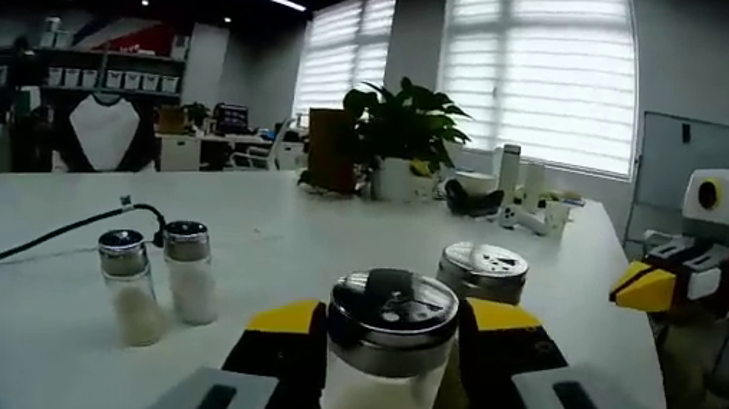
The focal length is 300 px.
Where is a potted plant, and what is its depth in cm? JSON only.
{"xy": [403, 129], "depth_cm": 85.0}
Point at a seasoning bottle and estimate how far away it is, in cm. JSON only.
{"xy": [187, 248], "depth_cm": 19.6}
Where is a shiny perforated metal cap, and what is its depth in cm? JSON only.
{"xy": [393, 317], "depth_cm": 9.7}
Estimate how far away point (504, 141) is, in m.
2.284
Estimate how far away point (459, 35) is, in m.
2.511
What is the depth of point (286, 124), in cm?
250.6
